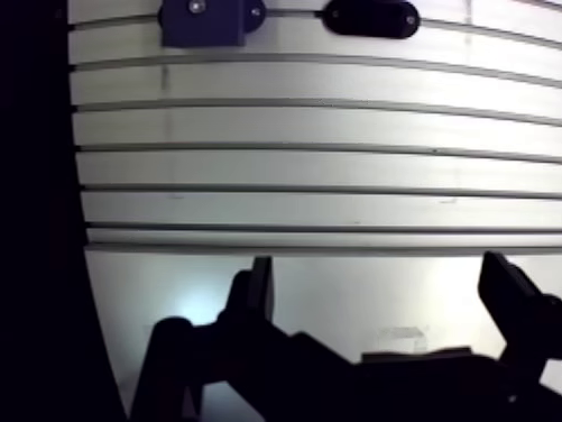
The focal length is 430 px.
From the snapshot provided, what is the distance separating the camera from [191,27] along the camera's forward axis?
37.5 cm

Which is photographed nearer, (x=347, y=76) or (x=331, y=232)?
(x=347, y=76)

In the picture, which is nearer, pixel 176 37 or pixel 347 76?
pixel 176 37

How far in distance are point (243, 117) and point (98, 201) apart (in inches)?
8.41

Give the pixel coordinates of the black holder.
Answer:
[370,16]

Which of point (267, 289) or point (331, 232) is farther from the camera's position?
point (331, 232)

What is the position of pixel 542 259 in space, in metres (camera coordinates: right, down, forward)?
(0.361, 0.067, 0.515)

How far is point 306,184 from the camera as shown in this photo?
1.636ft

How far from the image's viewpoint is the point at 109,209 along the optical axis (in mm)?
513

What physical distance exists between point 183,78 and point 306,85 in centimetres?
13.8

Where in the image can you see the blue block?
(202, 18)

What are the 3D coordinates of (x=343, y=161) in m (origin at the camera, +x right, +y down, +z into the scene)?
(0.072, -0.057, 0.488)

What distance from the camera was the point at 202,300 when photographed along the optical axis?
0.543 meters

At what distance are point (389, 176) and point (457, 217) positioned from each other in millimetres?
105

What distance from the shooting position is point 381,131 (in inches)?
18.69

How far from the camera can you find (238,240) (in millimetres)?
524

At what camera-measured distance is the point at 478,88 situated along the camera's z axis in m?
0.452

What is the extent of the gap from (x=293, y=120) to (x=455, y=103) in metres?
0.190

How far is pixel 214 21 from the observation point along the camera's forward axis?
37.3cm
